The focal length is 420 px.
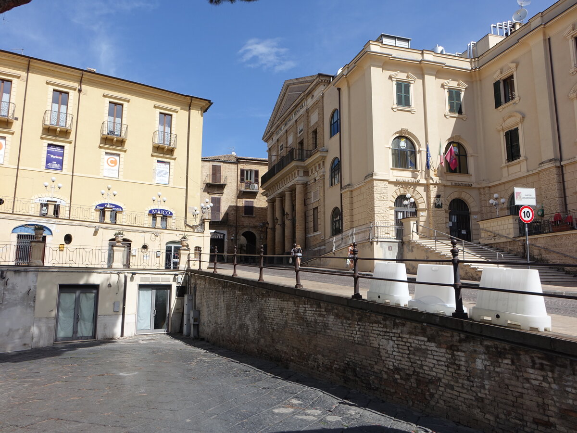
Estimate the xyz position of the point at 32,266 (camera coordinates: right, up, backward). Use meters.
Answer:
(-9.54, -1.85, -15.82)

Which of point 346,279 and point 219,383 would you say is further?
point 346,279

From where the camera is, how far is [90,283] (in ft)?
56.0

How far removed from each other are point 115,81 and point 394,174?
56.1 feet

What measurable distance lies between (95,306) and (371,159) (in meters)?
15.7

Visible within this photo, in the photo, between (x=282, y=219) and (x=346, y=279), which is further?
(x=282, y=219)

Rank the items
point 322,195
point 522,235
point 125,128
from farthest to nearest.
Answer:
point 322,195
point 125,128
point 522,235

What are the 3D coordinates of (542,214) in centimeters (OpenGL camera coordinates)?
(1242, 8, -2077)

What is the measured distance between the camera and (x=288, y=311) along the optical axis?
9.95 metres

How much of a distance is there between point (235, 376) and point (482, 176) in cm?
2122

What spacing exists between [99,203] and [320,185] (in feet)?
47.7

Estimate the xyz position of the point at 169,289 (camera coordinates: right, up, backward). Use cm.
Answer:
(-538, -330, -1911)

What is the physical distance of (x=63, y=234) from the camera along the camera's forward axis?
66.8 feet

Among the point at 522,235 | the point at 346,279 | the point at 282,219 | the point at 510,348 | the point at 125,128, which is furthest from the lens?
the point at 282,219

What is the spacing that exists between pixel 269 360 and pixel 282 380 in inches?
71.7

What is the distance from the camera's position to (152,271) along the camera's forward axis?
61.1ft

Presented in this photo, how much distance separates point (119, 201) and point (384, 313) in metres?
20.6

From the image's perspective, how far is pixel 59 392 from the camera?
338 inches

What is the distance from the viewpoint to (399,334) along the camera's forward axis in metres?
6.84

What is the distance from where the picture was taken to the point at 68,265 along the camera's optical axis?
63.7 feet

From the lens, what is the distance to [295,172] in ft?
108

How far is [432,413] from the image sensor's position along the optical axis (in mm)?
6113

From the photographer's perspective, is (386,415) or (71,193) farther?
(71,193)
